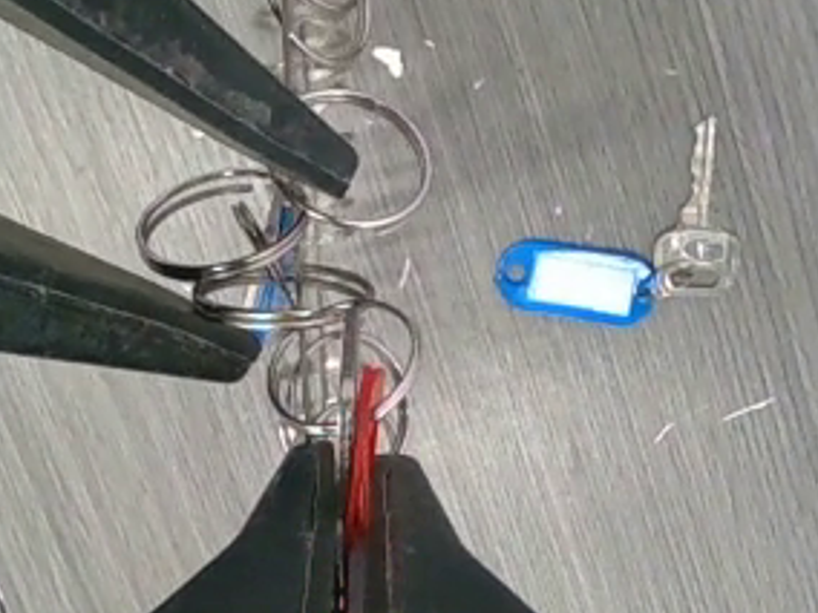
If a scanner read the photo column by column starting from the right, which would it reach first: the silver key seen at (695, 254) or the blue-tagged key seen at (542, 277)?
Answer:
the silver key
Would choosing the silver key seen at (695, 254) be an error if the request was for whichever of the silver key seen at (695, 254) and the blue-tagged key seen at (542, 277) is further right in the image?
Answer:
no
